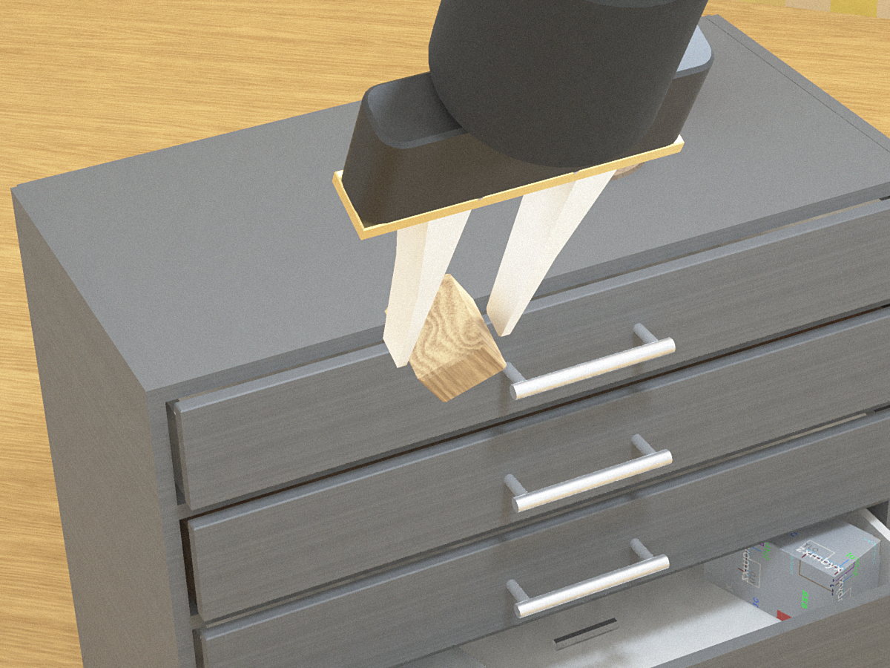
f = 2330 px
Estimate how far from the lens the block located at (454, 344) is.
0.81 m
quick q: the surface at (831, 30) farther from cam than the surface at (808, 506)?
yep
In this photo, does the surface at (408, 56) lie less than 2 m from the point the shot was taken from?
nope
